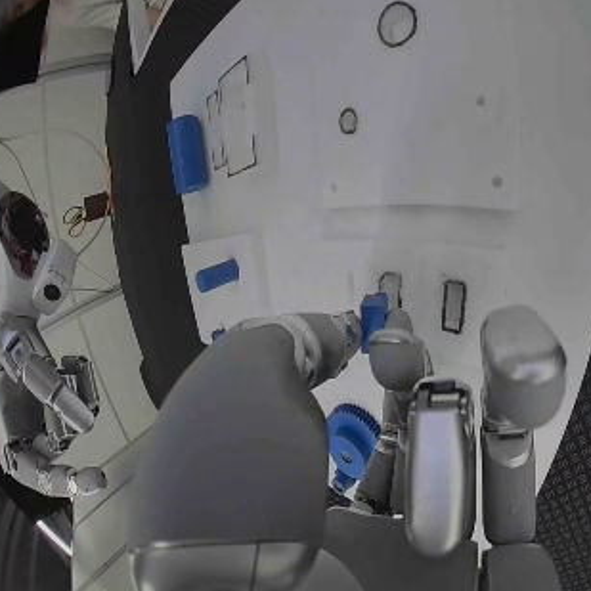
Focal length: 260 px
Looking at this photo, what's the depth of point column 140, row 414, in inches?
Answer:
roughly 52.4 inches
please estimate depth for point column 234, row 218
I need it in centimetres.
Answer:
roughly 23.3 centimetres
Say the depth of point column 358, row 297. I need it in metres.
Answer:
roughly 0.153 metres
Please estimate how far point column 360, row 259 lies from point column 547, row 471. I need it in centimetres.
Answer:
roughly 16.0 centimetres
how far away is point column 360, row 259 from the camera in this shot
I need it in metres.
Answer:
roughly 0.147 metres
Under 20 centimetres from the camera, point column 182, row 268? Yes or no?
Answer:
no
